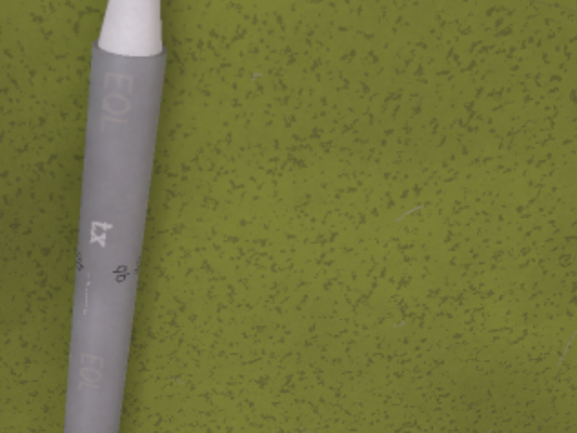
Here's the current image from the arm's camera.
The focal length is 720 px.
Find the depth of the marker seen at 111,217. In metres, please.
It's 0.120 m away.
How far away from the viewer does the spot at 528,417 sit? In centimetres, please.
The camera is 18.4 cm from the spot at 528,417.
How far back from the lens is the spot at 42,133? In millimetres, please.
The spot at 42,133 sits about 122 mm away.
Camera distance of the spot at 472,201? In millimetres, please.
Its depth is about 150 mm.
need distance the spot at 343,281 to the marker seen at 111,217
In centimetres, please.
My estimate is 5.3 cm.
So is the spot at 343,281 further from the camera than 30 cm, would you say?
No
